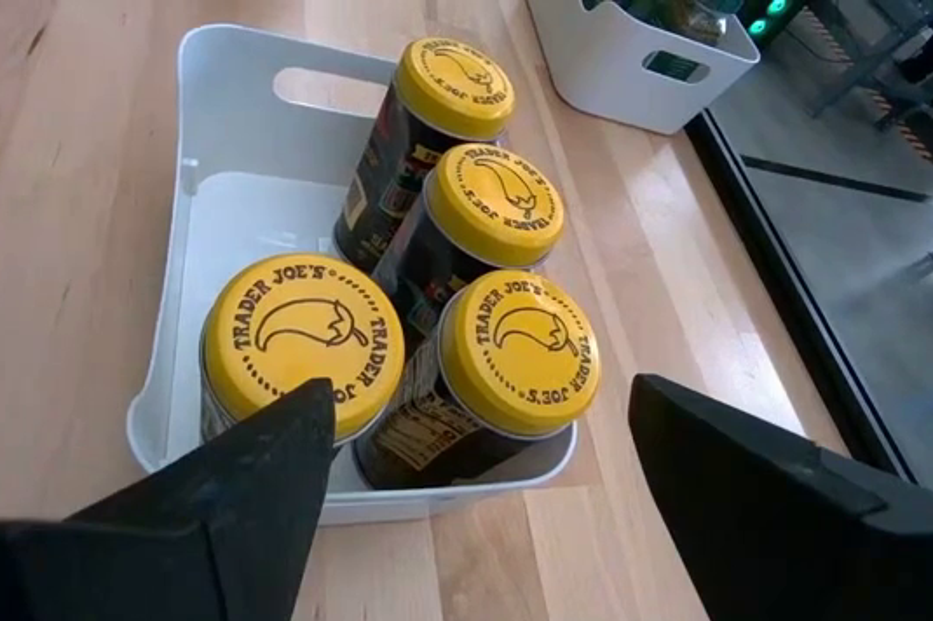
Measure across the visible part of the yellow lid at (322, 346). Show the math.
Physical size ≈ 4.8 cm
Edge pixels: (206, 322), (401, 363)
Size in the image = sqrt((401 - 206)^2 + (363 - 322)^2) = 199 px
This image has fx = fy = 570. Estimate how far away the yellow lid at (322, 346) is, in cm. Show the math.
Depth = focal length * physical size / size in the image = 570 * 4.8 / 199 = 13.7 cm
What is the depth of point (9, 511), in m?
0.19
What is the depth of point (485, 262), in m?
0.18
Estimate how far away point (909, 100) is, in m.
3.00
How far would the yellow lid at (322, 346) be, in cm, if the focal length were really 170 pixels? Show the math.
Depth = focal length * physical size / size in the image = 170 * 4.8 / 199 = 4.1 cm
